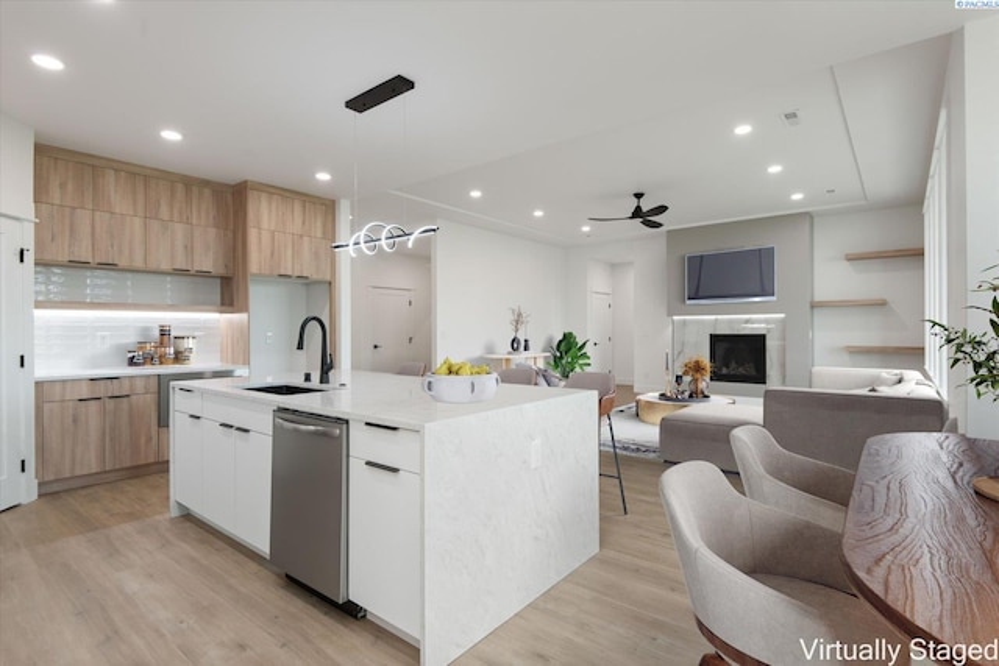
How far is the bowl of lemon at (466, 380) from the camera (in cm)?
221.5
